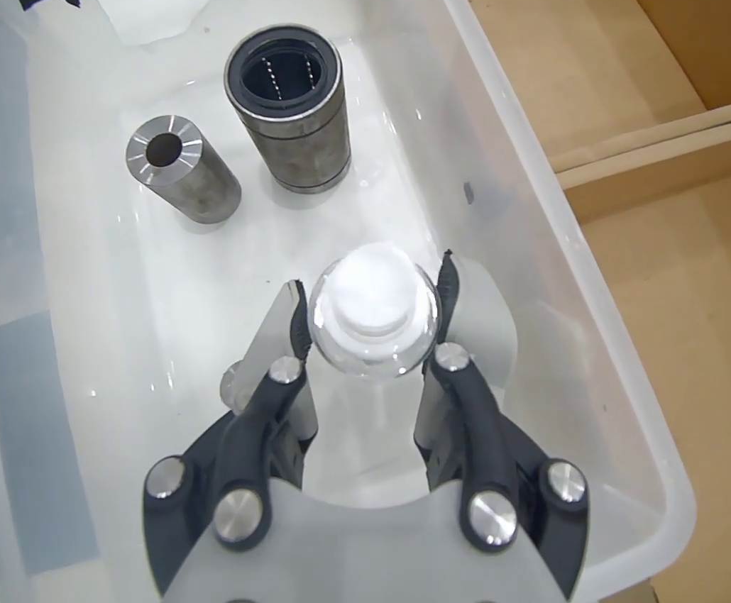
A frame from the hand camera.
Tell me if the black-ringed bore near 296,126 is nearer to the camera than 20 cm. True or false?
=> True.
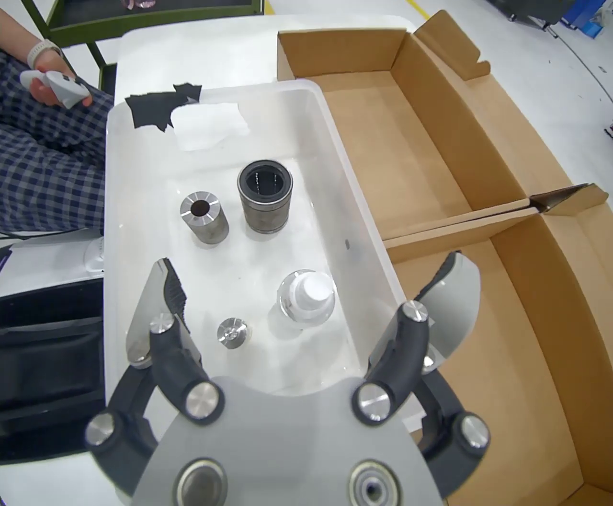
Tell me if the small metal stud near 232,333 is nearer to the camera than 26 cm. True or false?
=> True.
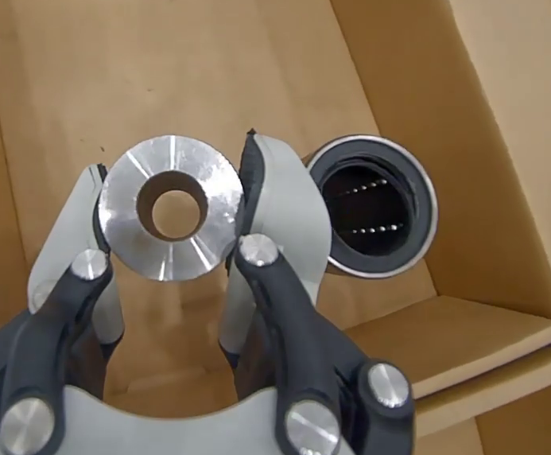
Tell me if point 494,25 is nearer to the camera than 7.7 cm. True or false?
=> False.
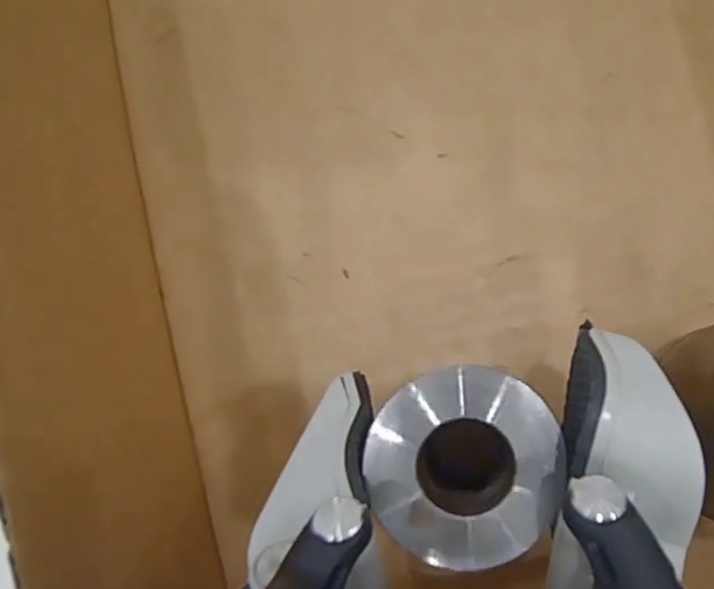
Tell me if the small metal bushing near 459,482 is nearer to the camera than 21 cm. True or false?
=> True.
